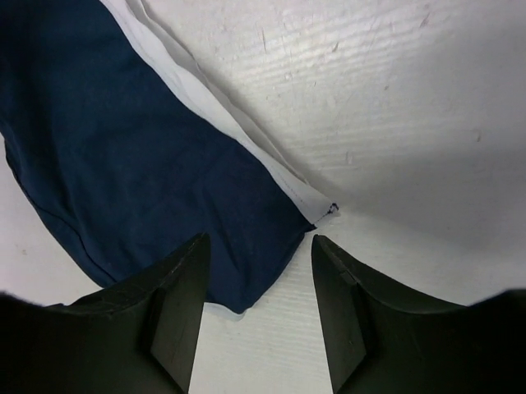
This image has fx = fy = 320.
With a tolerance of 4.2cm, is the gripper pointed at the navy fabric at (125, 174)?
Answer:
No
